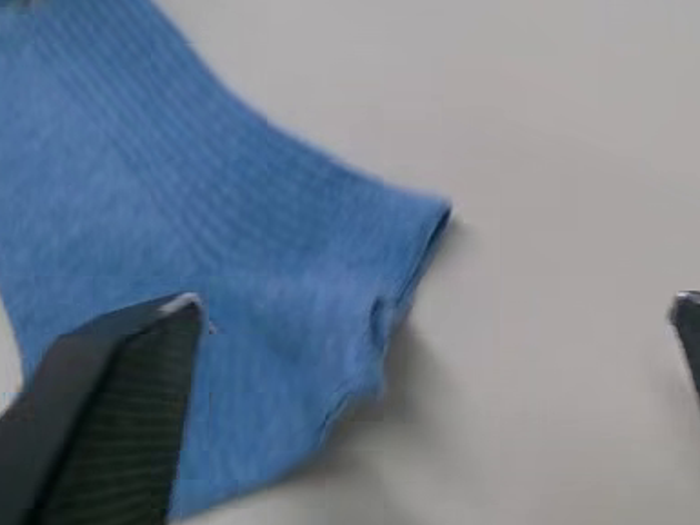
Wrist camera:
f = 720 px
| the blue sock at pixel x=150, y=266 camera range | 17.0 cm |
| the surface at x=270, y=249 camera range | 16.6 cm |
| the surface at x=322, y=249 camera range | 16.4 cm |
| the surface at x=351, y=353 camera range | 14.4 cm |
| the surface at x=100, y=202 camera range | 18.3 cm |
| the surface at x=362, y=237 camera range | 16.4 cm |
